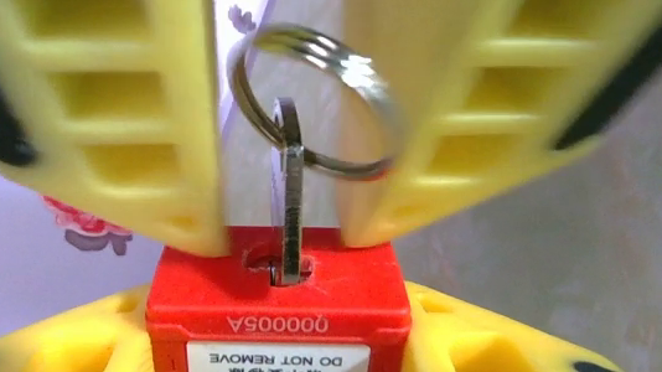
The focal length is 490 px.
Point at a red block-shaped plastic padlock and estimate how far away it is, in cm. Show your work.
Position in the image: (251, 350)
Edges: (148, 326), (409, 326)
Size in pixels = 409 − 148 = 261 px
Real size ≈ 3.7 cm
Distance from the camera = focal length × real size / size in pixels = 490 × 3.7 / 261 = 6.9 cm
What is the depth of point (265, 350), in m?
0.07
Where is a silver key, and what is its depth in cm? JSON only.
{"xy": [289, 158], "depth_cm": 6.9}
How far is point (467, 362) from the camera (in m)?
0.07
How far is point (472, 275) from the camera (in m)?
0.24
